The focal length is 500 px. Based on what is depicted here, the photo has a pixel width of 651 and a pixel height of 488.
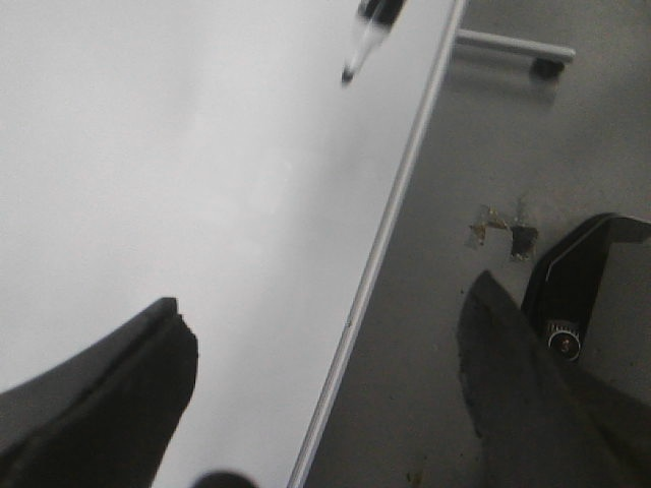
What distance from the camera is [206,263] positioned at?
1.139ft

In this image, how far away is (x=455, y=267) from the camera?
1.06m

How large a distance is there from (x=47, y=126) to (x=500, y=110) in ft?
3.33

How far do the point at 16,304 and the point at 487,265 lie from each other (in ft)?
3.00

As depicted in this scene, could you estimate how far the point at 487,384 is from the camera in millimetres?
96

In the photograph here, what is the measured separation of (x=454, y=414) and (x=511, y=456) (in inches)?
39.28

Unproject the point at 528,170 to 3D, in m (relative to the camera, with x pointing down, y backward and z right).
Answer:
(-0.110, -1.078, 0.434)

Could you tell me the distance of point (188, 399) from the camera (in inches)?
4.10

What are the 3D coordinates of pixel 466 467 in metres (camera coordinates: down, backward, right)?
(0.473, -0.968, 0.269)

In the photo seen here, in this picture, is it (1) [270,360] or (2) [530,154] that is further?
(2) [530,154]

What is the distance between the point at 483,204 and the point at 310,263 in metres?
0.77

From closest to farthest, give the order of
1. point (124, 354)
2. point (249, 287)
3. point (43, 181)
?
point (124, 354) → point (43, 181) → point (249, 287)

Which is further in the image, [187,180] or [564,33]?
[564,33]

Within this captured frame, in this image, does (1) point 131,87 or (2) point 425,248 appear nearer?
(1) point 131,87

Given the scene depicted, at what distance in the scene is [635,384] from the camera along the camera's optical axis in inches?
25.24

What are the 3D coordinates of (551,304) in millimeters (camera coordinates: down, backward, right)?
(149, -903, 405)

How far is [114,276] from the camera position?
32.1 centimetres

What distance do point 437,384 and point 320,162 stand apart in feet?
2.51

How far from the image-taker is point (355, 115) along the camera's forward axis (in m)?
0.41

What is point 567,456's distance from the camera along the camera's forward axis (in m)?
0.07

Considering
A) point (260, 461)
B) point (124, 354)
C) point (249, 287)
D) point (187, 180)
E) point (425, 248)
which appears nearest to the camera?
point (124, 354)

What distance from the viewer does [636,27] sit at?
109.2 centimetres

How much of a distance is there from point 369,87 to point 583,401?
1.194 feet
